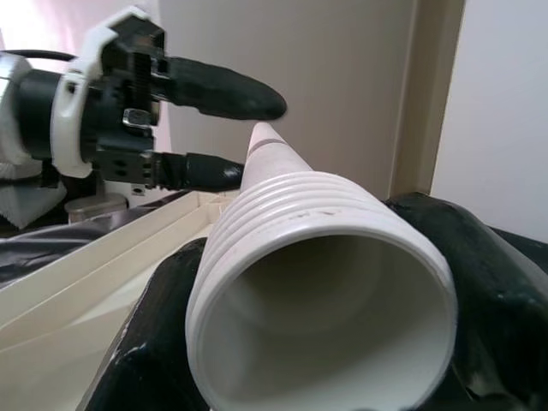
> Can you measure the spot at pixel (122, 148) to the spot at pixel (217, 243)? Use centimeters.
13.0cm.
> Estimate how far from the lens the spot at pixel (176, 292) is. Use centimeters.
6.3cm.
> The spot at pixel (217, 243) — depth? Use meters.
0.061m.
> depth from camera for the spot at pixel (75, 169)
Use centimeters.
17.3cm.
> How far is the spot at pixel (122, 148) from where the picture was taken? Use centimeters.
16.9cm.
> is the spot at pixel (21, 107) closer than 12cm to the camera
No.
